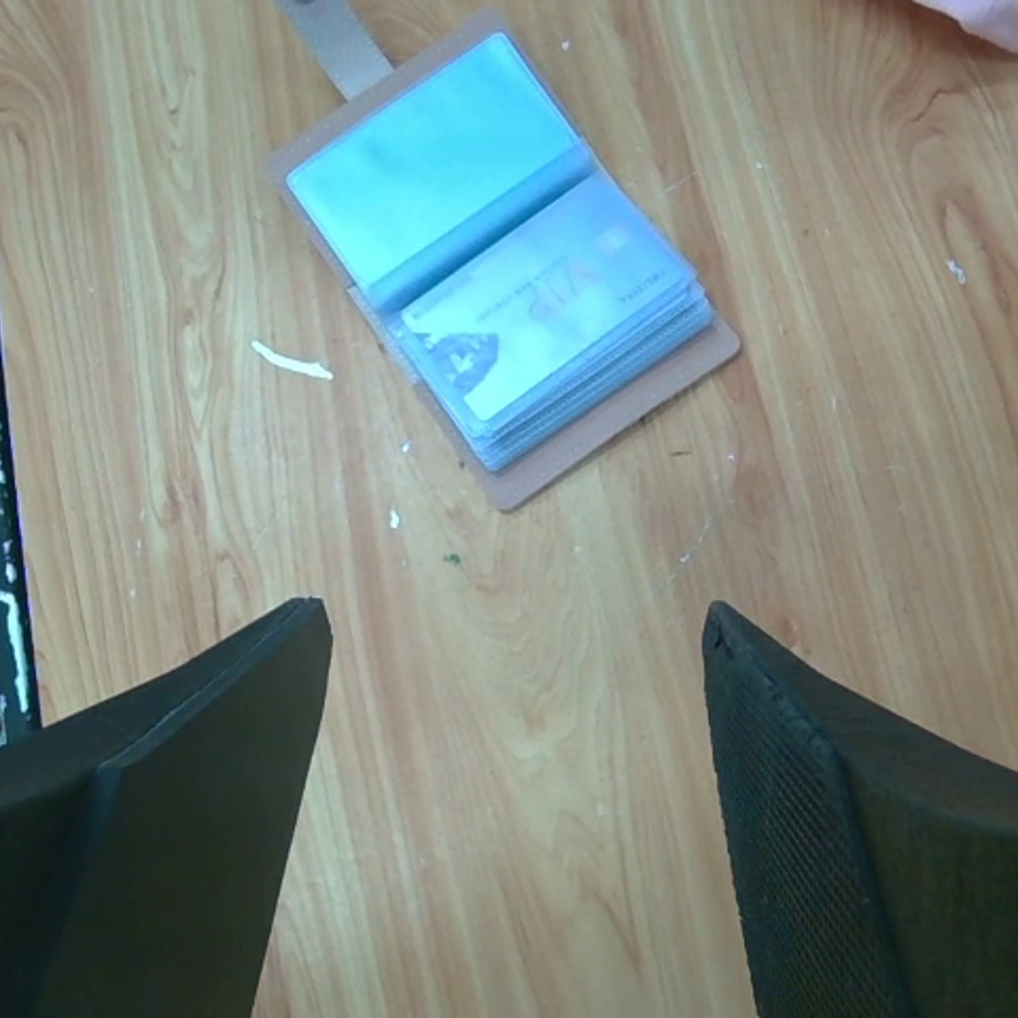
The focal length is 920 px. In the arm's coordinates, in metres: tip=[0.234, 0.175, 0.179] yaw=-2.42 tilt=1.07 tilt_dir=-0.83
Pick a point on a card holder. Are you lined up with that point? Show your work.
Card holder: at (527, 295)
Spot straight below the gripper: (539, 657)
Error right in the picture ~ -0.004 m
Error up in the picture ~ 0.122 m
Picture right, in the arm's axes = (cos(yaw), sin(yaw)) = (cos(-2.42), sin(-2.42)) = (-0.751, -0.661)
Picture up, in the arm's axes = (-sin(yaw), cos(yaw)) = (0.661, -0.751)
Move = error right * picture right + error up * picture up = -0.004 * (-0.751, -0.661) + 0.122 * (0.661, -0.751) = (0.084, -0.089) m
Goal = tip + move = (0.234, 0.175) + (0.084, -0.089) = (0.318, 0.086) m
Length of the move = sqrt(0.084**2 + (-0.089)**2) = 0.122 m
Lined up (within 0.02 m)? 0.122 >= 0.02, so no
